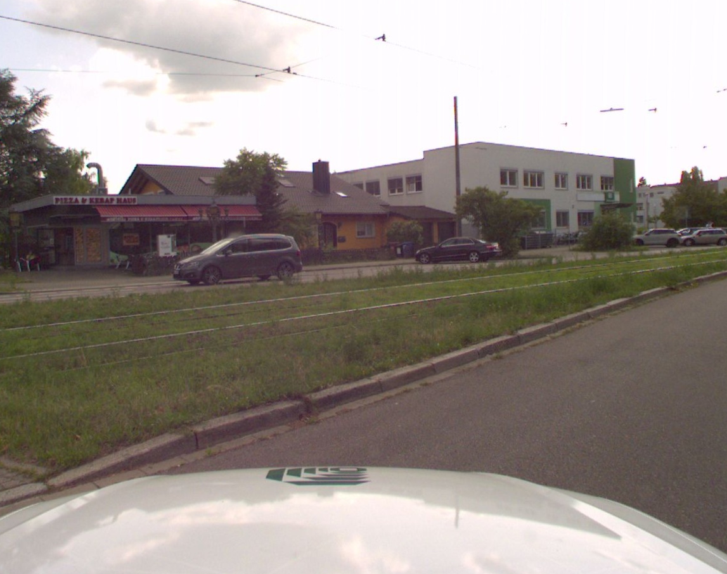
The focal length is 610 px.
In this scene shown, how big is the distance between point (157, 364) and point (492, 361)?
3779 millimetres

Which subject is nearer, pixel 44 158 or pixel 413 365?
pixel 413 365

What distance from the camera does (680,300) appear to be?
12.6m

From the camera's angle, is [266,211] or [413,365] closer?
[413,365]

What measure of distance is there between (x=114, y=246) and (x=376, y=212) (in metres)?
20.3

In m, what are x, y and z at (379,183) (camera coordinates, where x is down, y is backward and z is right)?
(-10.58, -62.74, 1.33)

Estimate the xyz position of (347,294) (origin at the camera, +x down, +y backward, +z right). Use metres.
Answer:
(0.16, -15.73, -0.47)

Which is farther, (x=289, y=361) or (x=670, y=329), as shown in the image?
(x=670, y=329)

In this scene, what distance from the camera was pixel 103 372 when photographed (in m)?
6.71

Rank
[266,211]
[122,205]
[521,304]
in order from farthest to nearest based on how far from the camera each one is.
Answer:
[266,211] → [122,205] → [521,304]

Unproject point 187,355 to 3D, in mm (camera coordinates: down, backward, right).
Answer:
(817, -7408, -2178)

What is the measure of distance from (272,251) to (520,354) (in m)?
15.6

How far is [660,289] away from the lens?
543 inches

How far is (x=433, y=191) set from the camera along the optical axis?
2268 inches

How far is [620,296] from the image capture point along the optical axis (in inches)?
487

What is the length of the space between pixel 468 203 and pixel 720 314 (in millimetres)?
28751

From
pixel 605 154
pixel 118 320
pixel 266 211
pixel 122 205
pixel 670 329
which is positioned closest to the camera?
pixel 670 329

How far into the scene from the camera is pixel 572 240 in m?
57.7

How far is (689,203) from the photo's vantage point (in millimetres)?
76280

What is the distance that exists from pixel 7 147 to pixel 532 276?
49.1 m

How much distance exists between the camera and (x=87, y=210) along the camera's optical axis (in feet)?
104

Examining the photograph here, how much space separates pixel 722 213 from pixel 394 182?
40809 mm

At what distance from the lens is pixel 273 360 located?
703 cm
